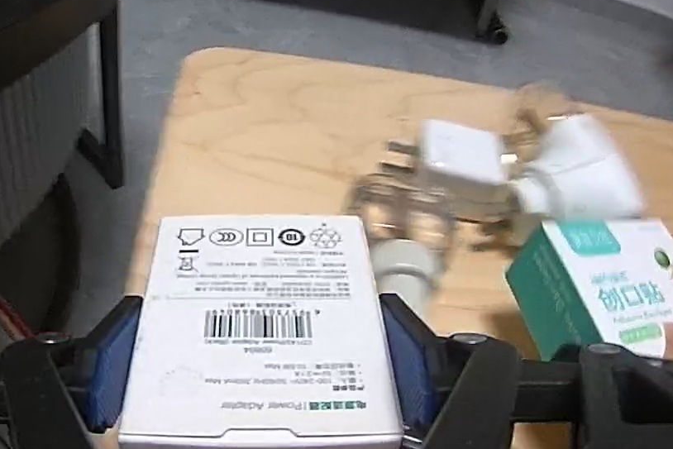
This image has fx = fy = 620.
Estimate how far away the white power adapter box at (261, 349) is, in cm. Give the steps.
Actual size ≈ 4.7 cm
Edge pixels: (134, 349), (387, 349)
Apparent size = 387 - 134 = 253 px
Distance = focal length · actual size / apparent size = 620 · 4.7 / 253 = 11.5 cm
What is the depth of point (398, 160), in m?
0.29
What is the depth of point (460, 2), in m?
1.45
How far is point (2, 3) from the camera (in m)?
0.26
